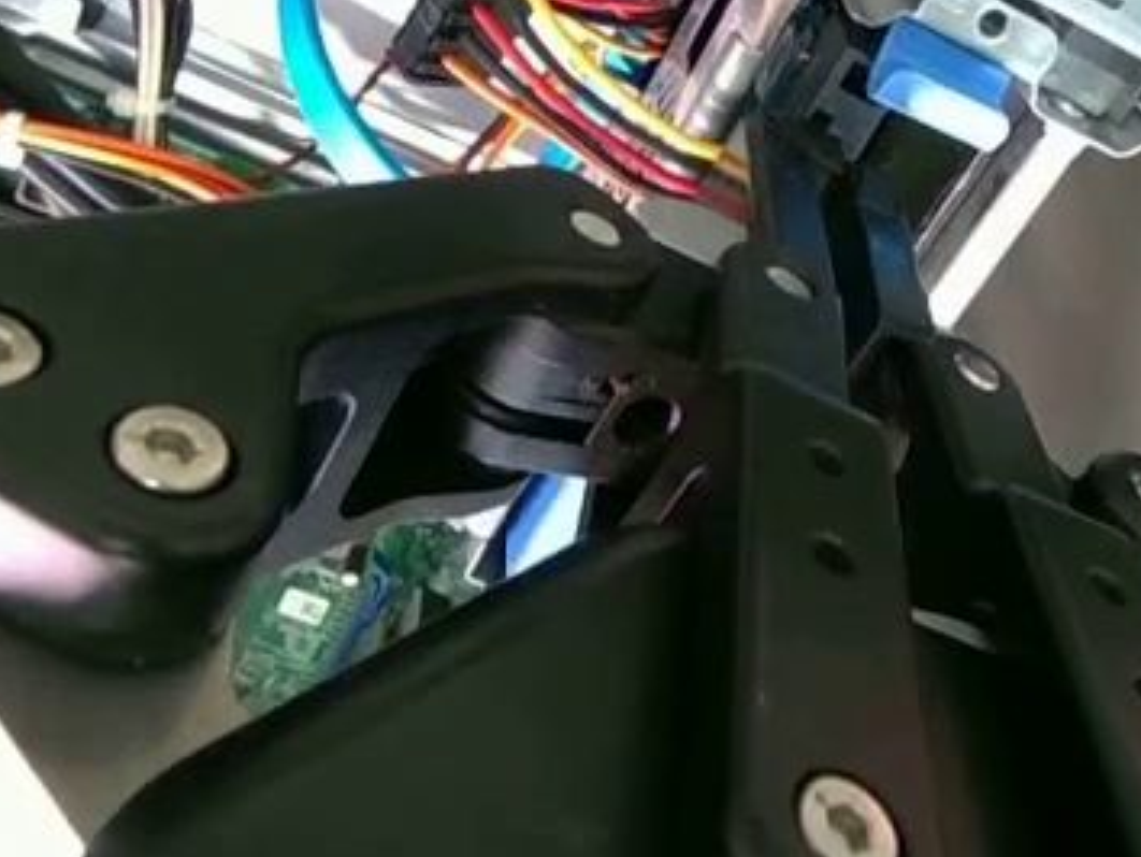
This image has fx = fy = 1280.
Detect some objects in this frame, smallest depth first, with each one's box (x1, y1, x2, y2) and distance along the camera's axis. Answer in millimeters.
1. blue plastic latch: [867, 16, 1012, 151]; 144 mm
2. green circuit board: [232, 522, 477, 715]; 381 mm

